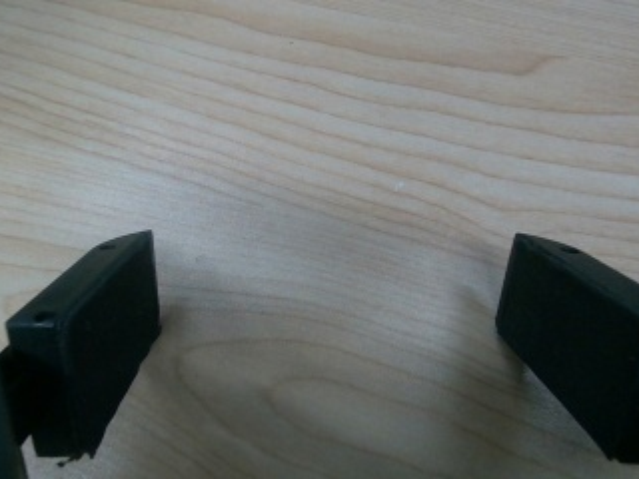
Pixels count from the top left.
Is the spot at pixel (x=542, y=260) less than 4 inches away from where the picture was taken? yes
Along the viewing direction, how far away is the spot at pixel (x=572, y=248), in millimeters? 83 millimeters
